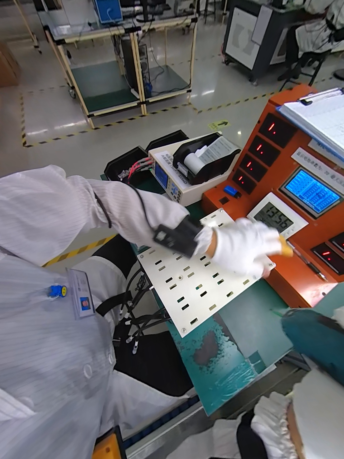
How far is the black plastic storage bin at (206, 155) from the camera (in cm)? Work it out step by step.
Edge pixels: (188, 182), (229, 141)
True size: about 17.8 cm
Size in the image = sqrt((229 - 188)^2 + (182 - 141)^2) = 58 px
Focal length: about 160 px
Distance from the camera = focal length * true size / size in the image = 160 * 17.8 / 58 = 49.1 cm
